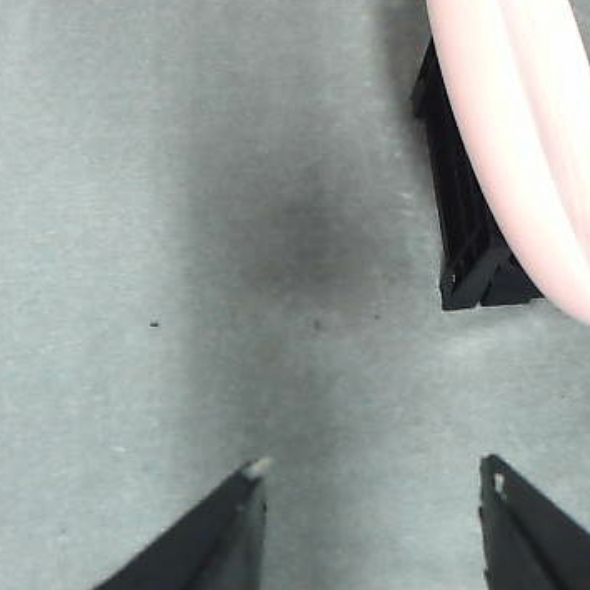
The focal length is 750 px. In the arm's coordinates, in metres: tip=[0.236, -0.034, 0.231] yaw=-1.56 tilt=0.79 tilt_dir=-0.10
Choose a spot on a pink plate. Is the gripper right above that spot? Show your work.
Pink plate: pixel (549, 199)
Going straight down, the gripper lands at: (319, 581)
Offset right in the image ≈ 0.060 m
Offset up in the image ≈ 0.098 m
Image right, in the arm's axes = (cos(yaw), sin(yaw)) = (cos(-1.56), sin(-1.56)) = (0.011, -1.000)
Image up, in the arm's axes = (-sin(yaw), cos(yaw)) = (1.000, 0.011)
Move = offset right × image right + offset up × image up = 0.060 × (0.011, -1.000) + 0.098 × (1.000, 0.011) = (0.099, -0.059) m
Goal = tip + move = (0.236, -0.034) + (0.099, -0.059) = (0.335, -0.093) m
Distance to move = √(0.099² + (-0.059)²) = 0.115 m
Lined up (within 0.02 m)? 0.115 ≥ 0.02, so no
